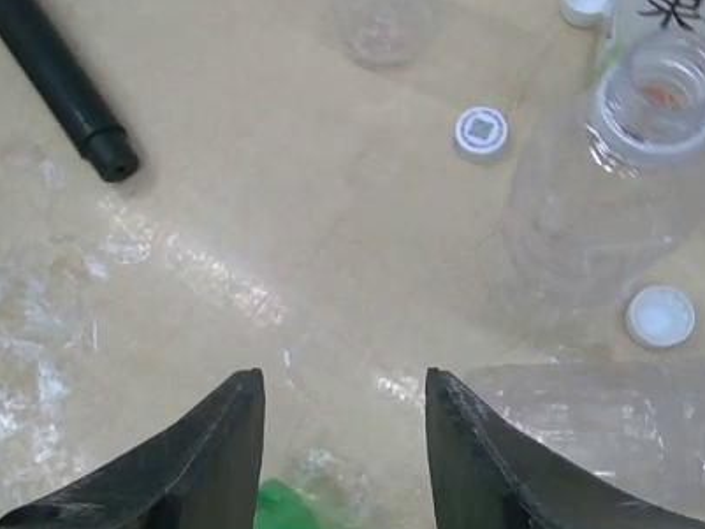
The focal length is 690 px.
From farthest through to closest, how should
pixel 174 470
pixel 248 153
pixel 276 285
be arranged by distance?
pixel 248 153 > pixel 276 285 > pixel 174 470

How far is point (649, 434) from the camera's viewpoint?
299 millimetres

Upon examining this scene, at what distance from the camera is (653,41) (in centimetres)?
18.2

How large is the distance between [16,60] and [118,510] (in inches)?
16.87

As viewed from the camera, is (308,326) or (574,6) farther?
(574,6)

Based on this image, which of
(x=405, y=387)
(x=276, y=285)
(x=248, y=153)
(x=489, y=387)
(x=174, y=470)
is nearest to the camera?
(x=174, y=470)

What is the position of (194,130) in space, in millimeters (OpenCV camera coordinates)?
(-96, -81, 425)

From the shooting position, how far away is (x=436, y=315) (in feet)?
1.230

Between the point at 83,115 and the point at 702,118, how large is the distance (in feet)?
1.106

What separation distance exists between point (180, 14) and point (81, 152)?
115 mm

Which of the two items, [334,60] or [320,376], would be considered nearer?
[320,376]

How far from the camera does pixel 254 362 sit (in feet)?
1.244

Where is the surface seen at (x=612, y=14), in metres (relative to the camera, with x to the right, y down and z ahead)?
(0.120, -0.115, 0.325)

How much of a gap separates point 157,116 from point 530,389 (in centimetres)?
27.8

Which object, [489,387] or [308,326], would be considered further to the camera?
[308,326]

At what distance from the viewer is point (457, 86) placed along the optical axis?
413 millimetres

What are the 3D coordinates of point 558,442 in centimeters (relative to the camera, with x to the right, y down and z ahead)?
(9.1, 7.9, 30.3)

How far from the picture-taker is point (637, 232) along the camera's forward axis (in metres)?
0.219

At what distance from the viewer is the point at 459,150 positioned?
1.298 feet

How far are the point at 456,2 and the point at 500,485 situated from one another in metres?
0.396

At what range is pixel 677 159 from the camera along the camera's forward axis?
0.188 m

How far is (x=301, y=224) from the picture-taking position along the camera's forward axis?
15.73 inches

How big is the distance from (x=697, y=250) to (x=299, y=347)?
0.719ft
